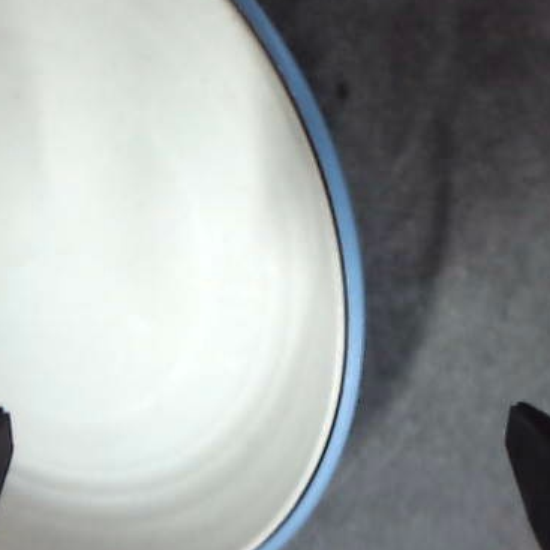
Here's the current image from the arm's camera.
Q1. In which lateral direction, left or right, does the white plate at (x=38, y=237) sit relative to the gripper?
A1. left

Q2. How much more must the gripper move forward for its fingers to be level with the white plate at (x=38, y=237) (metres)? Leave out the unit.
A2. 0.090

